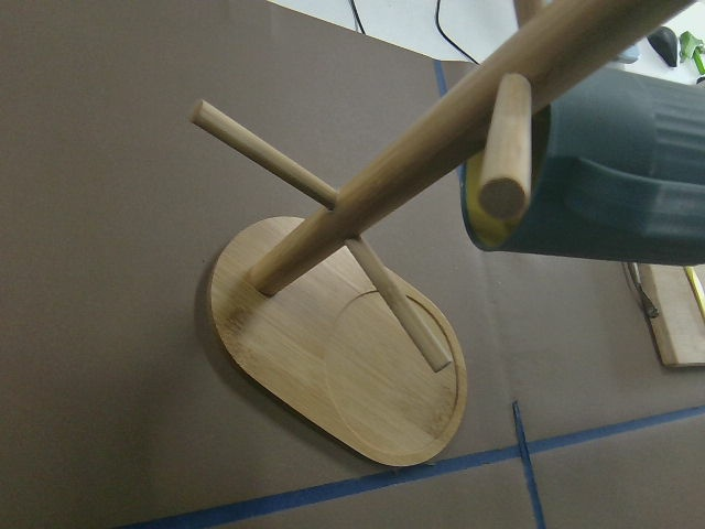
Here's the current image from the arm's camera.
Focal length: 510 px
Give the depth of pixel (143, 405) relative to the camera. Maybe 0.295 metres.
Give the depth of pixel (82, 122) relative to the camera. Maybe 0.329 metres.
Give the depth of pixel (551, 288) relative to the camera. Maybe 0.524 metres.
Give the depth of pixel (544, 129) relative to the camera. Maybe 0.176 metres.
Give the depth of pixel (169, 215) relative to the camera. Maybe 0.339 metres.
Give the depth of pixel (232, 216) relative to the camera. Maybe 0.364 metres.
